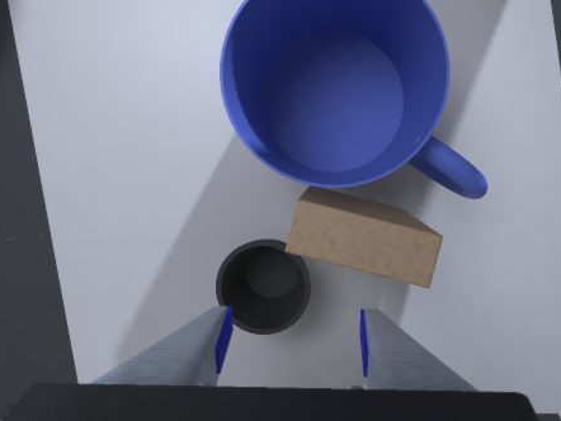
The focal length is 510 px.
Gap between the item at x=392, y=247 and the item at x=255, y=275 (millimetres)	11
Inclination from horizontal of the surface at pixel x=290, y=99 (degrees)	0
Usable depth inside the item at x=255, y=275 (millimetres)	37
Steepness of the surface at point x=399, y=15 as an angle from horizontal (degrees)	89
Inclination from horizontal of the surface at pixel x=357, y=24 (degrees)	87
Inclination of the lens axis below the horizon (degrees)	82
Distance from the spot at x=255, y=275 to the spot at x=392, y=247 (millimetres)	126
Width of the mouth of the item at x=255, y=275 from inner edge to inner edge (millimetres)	41
